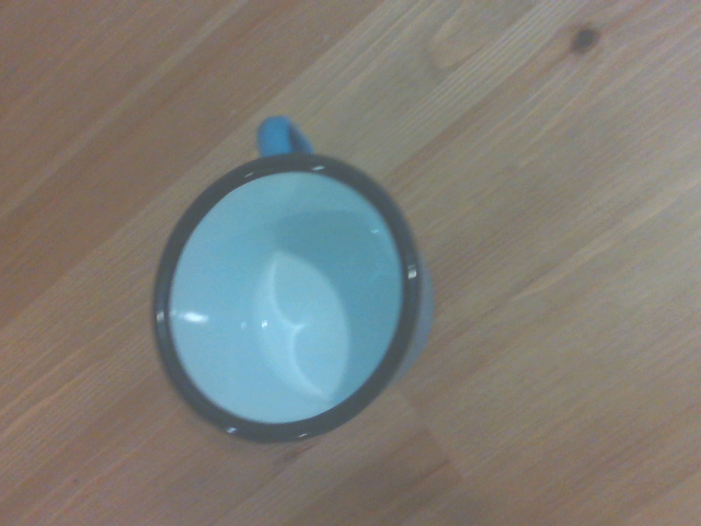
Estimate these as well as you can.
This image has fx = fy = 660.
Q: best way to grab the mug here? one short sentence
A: Pinch one side of the rim with a jaw inside and a jaw outside, then lift straight up gently.
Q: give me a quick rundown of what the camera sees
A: A light blue mug with a dark rim sits on a wooden surface, seen from above and slightly blurry. Its blue handle points toward the top of the image, and the mug looks empty. Nothing else is on the visible part of the surface.
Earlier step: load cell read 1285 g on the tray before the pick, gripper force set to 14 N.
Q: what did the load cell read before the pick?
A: The load cell read 1285 g before the pick.
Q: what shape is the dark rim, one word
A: Round
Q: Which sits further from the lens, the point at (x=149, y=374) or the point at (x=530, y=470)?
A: point at (x=149, y=374)
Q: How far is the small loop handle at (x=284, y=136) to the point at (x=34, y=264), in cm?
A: 16.6
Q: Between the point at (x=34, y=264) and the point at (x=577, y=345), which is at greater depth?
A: point at (x=34, y=264)
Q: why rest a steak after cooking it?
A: So the juices stay in the meat
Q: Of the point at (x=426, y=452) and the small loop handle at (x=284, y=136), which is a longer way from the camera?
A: point at (x=426, y=452)
